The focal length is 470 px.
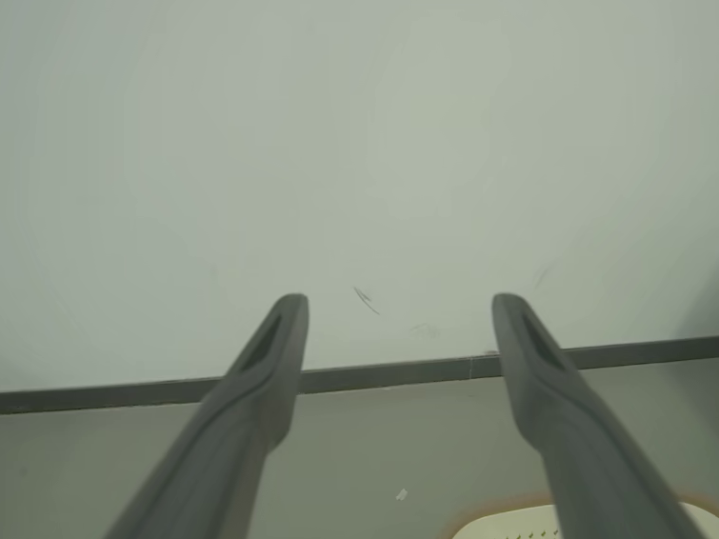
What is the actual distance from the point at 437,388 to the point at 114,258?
497mm

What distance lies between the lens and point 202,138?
0.557 metres

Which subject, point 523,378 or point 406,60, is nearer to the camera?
point 523,378

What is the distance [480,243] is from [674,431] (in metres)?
0.385

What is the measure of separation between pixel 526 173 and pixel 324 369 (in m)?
0.431

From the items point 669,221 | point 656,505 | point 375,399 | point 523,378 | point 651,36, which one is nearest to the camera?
point 656,505

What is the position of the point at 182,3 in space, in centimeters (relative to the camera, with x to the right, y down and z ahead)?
(-18.0, -27.1, 47.5)

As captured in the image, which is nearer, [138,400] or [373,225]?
[373,225]

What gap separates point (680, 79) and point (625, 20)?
104mm

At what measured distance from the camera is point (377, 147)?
1.815 ft

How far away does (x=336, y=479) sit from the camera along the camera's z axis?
0.627 meters

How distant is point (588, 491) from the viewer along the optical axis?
66 millimetres

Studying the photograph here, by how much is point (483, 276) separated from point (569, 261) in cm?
12.5

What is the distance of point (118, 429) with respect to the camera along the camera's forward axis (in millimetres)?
731

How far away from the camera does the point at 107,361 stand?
0.763 meters

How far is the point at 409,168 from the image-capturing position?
56.7 cm

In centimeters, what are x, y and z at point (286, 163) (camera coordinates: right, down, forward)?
(-8.7, -12.8, 57.0)

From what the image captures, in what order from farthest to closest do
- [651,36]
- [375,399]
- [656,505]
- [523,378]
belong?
[375,399], [651,36], [523,378], [656,505]

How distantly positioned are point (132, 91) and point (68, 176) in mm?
145

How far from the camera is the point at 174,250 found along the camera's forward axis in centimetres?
64.5

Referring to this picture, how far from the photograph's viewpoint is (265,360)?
9.0 centimetres

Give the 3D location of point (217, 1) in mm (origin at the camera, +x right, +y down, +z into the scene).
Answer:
(-144, -272, 472)

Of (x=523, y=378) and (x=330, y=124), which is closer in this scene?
(x=523, y=378)
